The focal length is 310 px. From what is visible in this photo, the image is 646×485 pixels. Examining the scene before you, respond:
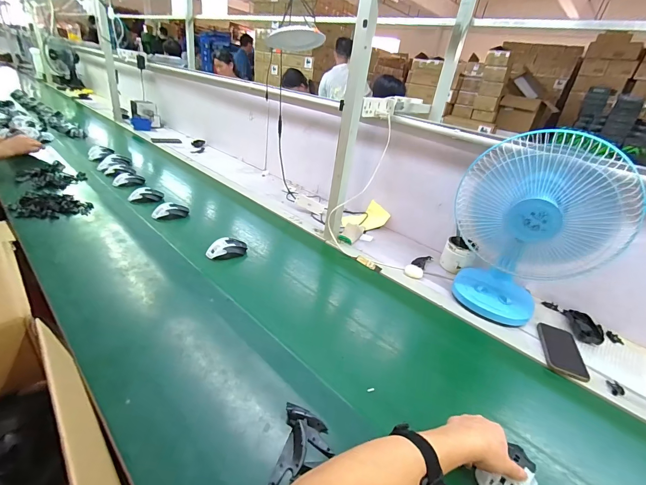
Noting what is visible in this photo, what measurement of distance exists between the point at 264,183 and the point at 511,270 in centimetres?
107.9

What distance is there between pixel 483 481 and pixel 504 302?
17.76 inches

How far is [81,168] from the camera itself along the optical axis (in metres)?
1.379

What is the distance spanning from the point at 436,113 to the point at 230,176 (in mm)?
968

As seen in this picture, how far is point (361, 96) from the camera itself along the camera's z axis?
2.844ft

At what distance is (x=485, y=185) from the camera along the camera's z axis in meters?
0.693

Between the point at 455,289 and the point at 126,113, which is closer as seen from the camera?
the point at 455,289

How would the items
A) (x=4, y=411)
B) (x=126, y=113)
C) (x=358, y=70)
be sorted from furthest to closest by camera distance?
1. (x=126, y=113)
2. (x=358, y=70)
3. (x=4, y=411)

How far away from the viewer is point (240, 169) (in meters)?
1.582

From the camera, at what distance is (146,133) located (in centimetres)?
213.1

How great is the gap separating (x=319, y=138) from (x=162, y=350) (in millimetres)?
1018

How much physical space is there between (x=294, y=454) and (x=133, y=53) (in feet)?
8.601

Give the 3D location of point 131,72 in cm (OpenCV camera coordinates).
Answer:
(-131.2, -116.3, 215.0)

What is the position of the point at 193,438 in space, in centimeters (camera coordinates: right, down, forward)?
(-19.2, 29.1, 46.7)

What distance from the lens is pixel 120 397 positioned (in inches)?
20.18

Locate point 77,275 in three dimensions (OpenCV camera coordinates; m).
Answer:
(-0.600, 0.082, 0.766)

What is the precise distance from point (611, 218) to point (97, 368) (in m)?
0.972

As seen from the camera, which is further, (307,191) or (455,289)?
(307,191)

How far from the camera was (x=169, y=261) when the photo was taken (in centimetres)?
86.8

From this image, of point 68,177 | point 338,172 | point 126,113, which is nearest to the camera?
point 338,172

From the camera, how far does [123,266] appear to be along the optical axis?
2.694 feet

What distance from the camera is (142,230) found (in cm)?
98.7

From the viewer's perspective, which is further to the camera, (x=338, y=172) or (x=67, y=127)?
(x=67, y=127)
